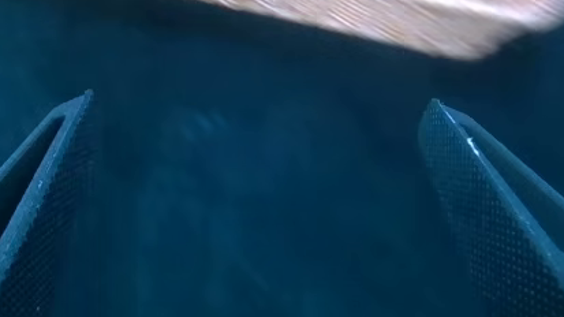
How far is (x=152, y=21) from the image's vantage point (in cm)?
28.4

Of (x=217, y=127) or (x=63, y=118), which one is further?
(x=217, y=127)

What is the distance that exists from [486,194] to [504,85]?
260 millimetres

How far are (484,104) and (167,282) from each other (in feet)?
0.803

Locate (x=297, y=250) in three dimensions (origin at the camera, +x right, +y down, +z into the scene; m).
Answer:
(0.009, 0.058, 0.289)

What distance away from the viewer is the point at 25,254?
0.078 metres

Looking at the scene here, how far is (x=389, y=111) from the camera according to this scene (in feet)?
1.019

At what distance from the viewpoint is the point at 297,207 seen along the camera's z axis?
292 mm

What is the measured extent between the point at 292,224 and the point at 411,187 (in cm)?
8.4

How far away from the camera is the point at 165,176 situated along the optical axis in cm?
27.7

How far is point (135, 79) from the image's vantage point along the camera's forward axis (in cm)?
27.8

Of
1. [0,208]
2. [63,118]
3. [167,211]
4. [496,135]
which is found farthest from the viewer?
[496,135]

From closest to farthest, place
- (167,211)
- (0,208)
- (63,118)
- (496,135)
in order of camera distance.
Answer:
(0,208), (63,118), (167,211), (496,135)

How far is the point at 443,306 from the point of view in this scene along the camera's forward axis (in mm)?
305

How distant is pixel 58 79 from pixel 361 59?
0.665ft

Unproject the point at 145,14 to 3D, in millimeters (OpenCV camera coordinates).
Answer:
(-91, -96, 283)

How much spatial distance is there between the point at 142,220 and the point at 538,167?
0.885 ft

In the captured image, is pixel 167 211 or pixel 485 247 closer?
pixel 485 247

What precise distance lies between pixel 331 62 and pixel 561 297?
0.242 metres

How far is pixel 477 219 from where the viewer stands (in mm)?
106

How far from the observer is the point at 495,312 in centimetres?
10.0

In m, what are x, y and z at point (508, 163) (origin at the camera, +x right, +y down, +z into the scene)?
(0.050, 0.001, 0.106)
